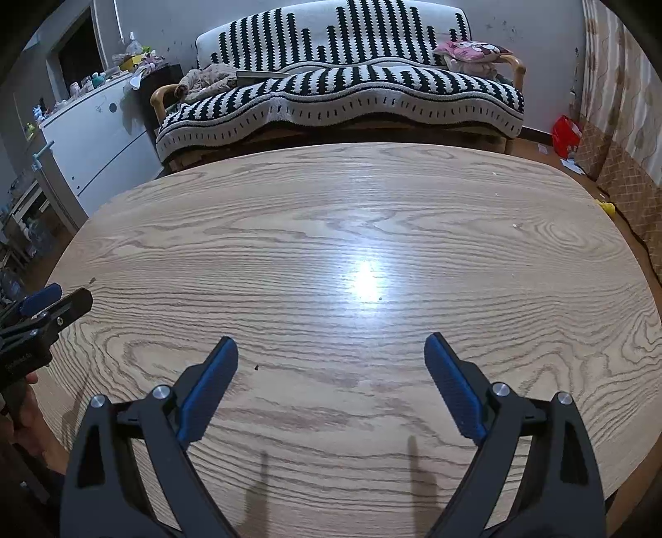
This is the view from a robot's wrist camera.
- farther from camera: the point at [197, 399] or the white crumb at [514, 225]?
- Looks like the white crumb at [514, 225].
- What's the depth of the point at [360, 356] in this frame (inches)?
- 7.0 in from the camera.
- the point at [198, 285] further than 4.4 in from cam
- Yes
